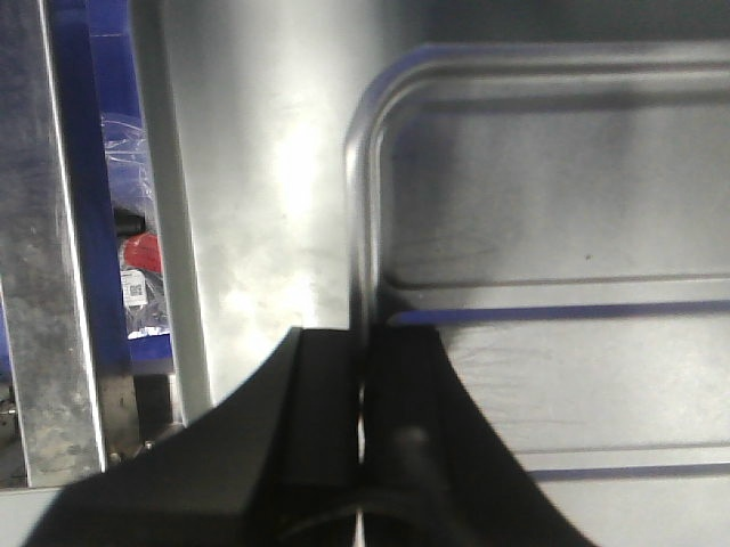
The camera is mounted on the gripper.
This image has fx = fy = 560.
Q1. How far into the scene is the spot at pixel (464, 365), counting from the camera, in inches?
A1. 5.2 inches

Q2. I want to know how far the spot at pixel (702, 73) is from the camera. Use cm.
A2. 11.8 centimeters

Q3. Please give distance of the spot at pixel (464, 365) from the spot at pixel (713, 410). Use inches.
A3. 2.5 inches

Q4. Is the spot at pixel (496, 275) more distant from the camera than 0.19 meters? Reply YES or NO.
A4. NO

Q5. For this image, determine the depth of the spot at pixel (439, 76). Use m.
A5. 0.109 meters

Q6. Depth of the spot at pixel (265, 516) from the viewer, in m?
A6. 0.065 meters

